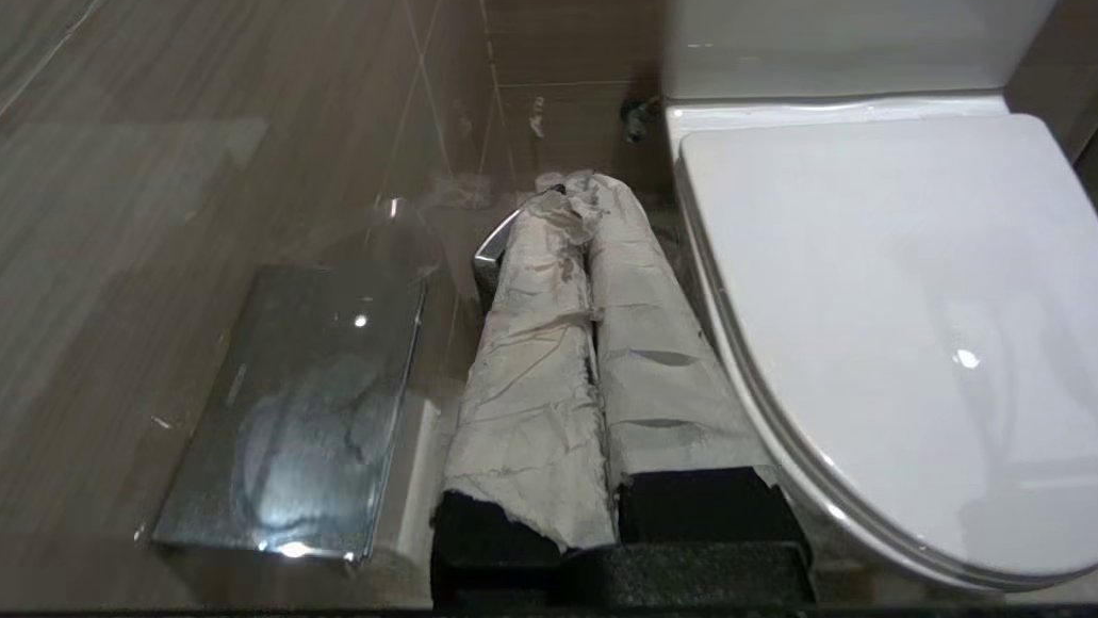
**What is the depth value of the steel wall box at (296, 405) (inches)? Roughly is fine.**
about 14 inches

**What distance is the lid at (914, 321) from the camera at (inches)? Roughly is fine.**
about 25 inches

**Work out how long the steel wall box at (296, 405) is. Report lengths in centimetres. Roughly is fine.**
about 16 centimetres

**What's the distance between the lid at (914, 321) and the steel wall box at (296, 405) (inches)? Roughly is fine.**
about 21 inches

